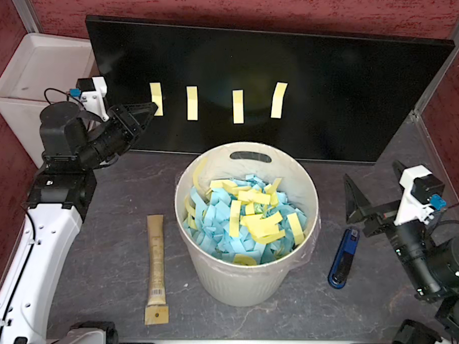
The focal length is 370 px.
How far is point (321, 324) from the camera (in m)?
0.808
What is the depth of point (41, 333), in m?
0.423
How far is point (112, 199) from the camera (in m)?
1.007
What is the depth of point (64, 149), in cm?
53.6
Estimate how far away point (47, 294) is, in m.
0.451
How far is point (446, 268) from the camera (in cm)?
46.3
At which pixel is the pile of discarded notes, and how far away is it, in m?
(246, 219), 0.702 m
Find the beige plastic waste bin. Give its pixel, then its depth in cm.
(233, 284), 68.7 cm
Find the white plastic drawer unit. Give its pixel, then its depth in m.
(42, 72), 0.988 m
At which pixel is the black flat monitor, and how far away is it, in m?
(318, 92), 1.236 m
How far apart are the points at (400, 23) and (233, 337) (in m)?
0.925
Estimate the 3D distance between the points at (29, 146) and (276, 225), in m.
0.698
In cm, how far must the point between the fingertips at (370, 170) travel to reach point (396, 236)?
12.0
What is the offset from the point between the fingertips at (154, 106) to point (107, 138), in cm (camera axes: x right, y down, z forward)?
-6.0, 6.1, -9.7
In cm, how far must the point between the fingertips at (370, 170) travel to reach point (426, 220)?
13.1
